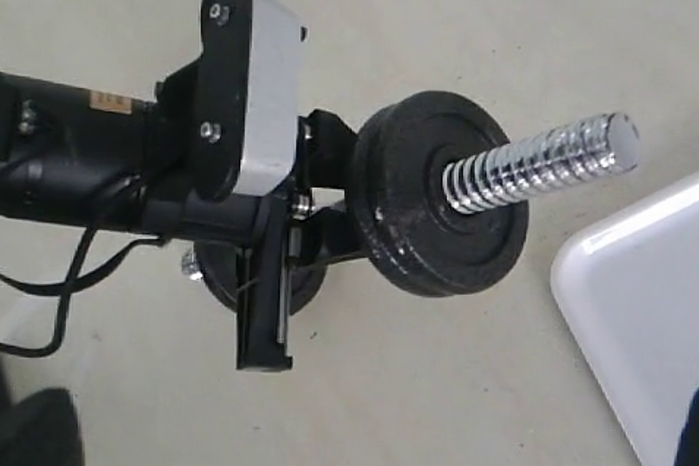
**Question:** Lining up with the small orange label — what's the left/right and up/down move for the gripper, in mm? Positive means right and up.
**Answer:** [-104, 26]

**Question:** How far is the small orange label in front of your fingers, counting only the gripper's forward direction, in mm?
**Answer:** 179

